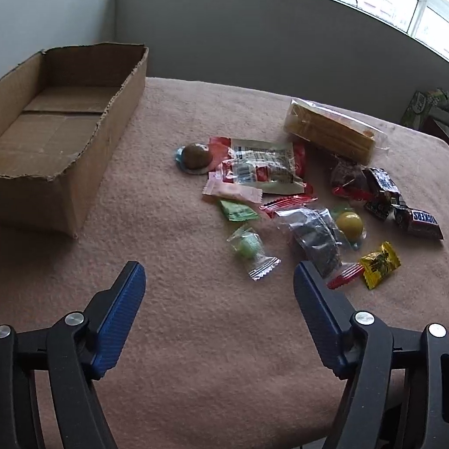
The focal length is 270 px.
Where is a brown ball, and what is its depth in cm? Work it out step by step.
Location: (197, 155)
Endpoints: (181, 156), (212, 156)
Apparent size = 212 - 181 = 31 px
True size: about 2.9 cm
Distance = focal length * true size / apparent size = 270 * 2.9 / 31 = 25.3 cm
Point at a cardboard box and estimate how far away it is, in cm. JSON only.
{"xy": [24, 158], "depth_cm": 21.0}
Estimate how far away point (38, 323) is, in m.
0.127
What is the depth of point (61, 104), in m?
0.286
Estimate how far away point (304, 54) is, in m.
0.749
